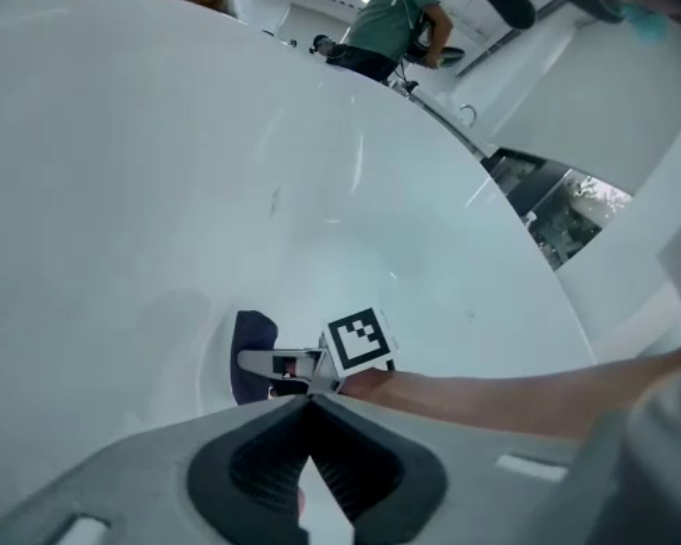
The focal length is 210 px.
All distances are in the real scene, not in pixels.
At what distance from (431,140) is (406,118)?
0.135m

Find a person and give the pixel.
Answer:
[390, 11]

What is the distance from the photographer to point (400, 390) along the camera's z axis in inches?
8.00

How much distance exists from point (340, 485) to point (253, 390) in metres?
0.206

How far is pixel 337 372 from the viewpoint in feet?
0.644

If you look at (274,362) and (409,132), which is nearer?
(274,362)

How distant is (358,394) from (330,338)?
0.073m

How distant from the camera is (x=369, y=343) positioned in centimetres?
21.0

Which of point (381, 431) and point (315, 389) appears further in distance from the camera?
point (315, 389)

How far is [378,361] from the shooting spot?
201 mm

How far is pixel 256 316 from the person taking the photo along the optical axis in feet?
0.938

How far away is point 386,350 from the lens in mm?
207

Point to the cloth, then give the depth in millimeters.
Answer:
[255, 330], 269 millimeters

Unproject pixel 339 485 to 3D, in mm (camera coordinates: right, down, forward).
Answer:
(3, 102, 72)

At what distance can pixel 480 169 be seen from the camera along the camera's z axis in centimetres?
76.8

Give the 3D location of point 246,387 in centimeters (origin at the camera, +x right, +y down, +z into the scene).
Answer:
(-12.1, 15.2, 23.5)

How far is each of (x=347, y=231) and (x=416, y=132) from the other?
51.1 cm

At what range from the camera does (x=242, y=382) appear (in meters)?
0.237
